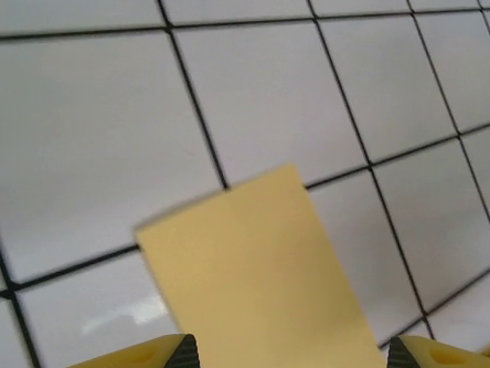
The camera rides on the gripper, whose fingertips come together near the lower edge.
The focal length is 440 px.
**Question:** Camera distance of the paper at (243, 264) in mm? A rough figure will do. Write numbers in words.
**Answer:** Two hundred fifteen millimetres.

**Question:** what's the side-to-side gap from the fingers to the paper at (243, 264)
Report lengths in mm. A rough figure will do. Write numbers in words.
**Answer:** Left twenty-four millimetres.

